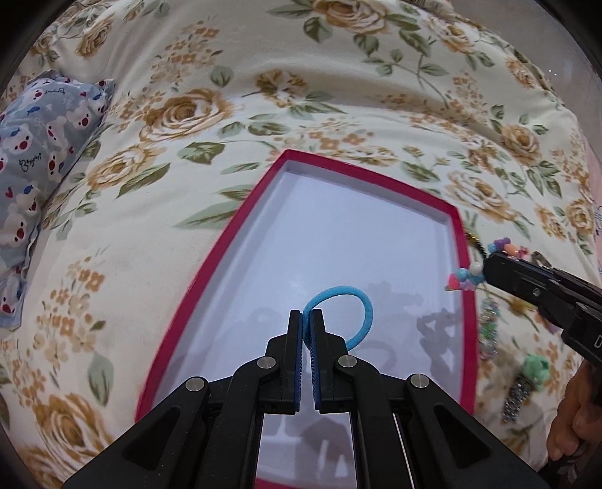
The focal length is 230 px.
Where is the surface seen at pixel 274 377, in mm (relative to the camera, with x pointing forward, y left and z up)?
(74, 11, -43)

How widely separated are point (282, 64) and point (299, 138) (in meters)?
0.179

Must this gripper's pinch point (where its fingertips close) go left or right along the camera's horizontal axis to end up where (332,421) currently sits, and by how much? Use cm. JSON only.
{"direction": "right", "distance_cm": 1.8}

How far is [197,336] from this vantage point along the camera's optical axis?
0.147 meters

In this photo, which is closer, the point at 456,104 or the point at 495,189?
the point at 495,189

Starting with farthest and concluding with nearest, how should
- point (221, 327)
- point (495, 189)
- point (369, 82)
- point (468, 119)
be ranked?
point (468, 119), point (369, 82), point (495, 189), point (221, 327)

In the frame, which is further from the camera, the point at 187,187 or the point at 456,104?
the point at 456,104

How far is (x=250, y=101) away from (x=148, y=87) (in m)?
0.227

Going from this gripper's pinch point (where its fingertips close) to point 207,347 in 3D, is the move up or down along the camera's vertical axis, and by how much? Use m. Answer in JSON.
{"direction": "down", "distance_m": 0.028}

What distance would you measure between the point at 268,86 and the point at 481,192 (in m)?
0.427

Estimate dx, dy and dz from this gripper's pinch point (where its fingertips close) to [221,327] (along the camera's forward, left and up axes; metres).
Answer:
(0.024, 0.060, -0.015)

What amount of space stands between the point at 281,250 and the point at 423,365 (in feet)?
0.503

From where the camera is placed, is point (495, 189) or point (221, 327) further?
point (495, 189)

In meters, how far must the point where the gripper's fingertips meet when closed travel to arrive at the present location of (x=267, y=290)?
0.055

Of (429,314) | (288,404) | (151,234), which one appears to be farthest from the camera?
(151,234)

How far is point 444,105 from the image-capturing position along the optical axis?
37.7 centimetres

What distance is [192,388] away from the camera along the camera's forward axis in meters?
0.062

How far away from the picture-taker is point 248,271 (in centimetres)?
18.3

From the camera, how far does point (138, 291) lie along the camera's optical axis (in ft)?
0.573

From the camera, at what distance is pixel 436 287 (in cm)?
19.5

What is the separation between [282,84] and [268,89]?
0.029 meters

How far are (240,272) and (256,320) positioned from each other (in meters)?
0.042

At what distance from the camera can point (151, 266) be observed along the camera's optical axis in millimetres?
189

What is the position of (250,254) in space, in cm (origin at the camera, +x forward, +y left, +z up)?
(19.2, 4.6, 0.3)

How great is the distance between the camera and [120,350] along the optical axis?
0.145m

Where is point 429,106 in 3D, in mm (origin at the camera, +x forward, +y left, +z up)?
(387, -284, 343)

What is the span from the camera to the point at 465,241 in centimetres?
19.7
